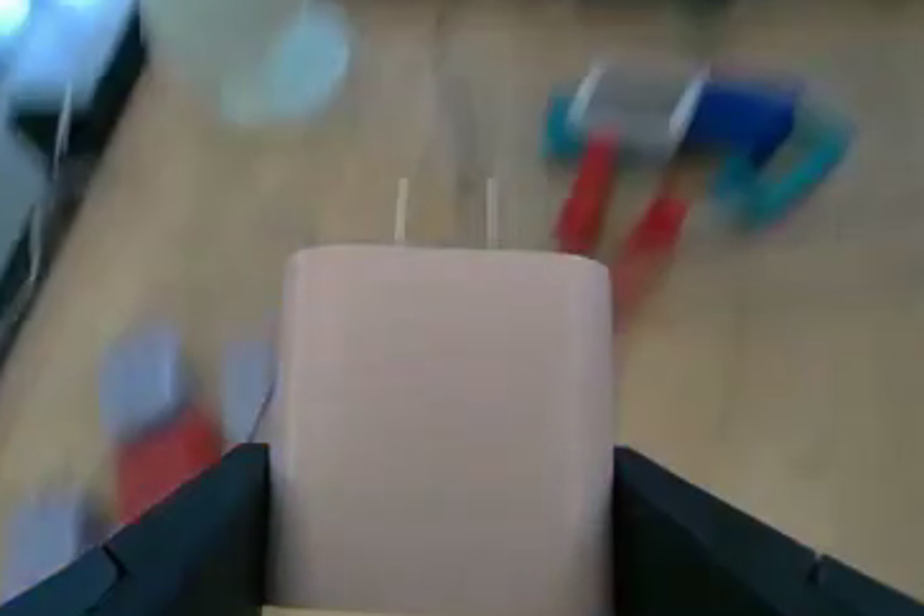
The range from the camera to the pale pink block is 99 mm.
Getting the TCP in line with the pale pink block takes 0 mm to the right and 12 mm up.
